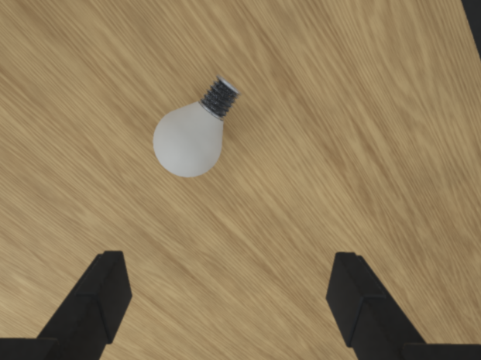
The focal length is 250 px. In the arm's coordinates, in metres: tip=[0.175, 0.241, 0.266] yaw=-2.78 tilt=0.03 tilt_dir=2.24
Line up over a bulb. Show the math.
Bulb: pixel (194, 132)
Where the gripper would land: (227, 149)
Gap right in the picture ≈ -0.025 m
Gap up in the picture ≈ 0.030 m
Picture right, in the arm's axes = (cos(yaw), sin(yaw)) = (cos(-2.78), sin(-2.78)) = (-0.935, -0.354)
Picture up, in the arm's axes = (-sin(yaw), cos(yaw)) = (0.354, -0.935)
Move = gap right × picture right + gap up × picture up = -0.025 × (-0.935, -0.354) + 0.030 × (0.354, -0.935) = (0.034, -0.019) m
Target = tip + move = (0.175, 0.241) + (0.034, -0.019) = (0.209, 0.222) m
Length of the move = √(0.034² + (-0.019)²) = 0.039 m
Lined up before the move (within 0.02 m)? 0.039 ≥ 0.02, so no
